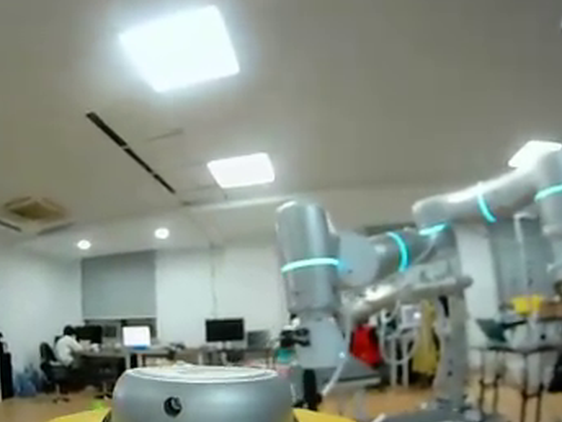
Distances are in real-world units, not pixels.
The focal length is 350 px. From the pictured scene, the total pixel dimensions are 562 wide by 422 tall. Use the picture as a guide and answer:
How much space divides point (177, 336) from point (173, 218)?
71.77 inches

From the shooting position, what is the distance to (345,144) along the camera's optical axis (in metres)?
3.353

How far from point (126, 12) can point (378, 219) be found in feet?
15.116

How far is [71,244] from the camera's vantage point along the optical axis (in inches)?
184.34

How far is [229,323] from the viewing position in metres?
4.697

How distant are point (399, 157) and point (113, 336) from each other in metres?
4.820

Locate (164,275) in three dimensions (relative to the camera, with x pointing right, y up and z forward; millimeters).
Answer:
(-1798, -989, 5076)

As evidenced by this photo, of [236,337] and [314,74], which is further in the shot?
[236,337]

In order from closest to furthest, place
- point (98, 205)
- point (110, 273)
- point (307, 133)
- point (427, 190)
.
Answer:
point (307, 133), point (98, 205), point (427, 190), point (110, 273)

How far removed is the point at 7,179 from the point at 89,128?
1357 mm

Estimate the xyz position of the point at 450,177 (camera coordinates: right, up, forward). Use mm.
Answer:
(2235, 501, 4168)

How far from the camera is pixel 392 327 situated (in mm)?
4965

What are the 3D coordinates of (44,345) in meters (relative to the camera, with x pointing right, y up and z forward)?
(-3.679, -2.072, 4.227)

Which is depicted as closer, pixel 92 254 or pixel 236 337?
pixel 236 337

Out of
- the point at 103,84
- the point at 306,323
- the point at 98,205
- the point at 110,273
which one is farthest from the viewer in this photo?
the point at 110,273

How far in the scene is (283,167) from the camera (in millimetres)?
3679

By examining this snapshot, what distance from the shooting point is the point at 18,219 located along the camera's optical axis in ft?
12.328

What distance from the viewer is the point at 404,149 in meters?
3.501

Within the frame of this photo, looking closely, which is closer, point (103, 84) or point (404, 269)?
point (404, 269)

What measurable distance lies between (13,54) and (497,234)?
6.149 m

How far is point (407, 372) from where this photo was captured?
4.336 meters

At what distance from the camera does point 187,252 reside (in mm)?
5194

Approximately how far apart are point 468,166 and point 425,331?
215.6 cm
